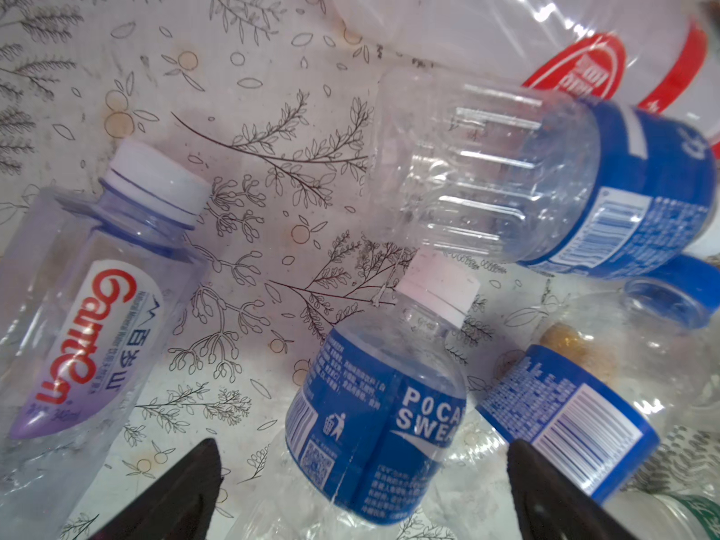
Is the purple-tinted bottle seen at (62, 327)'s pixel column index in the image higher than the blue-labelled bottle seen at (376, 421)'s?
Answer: No
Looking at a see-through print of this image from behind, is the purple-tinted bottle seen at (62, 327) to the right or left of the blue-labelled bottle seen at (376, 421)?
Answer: Right
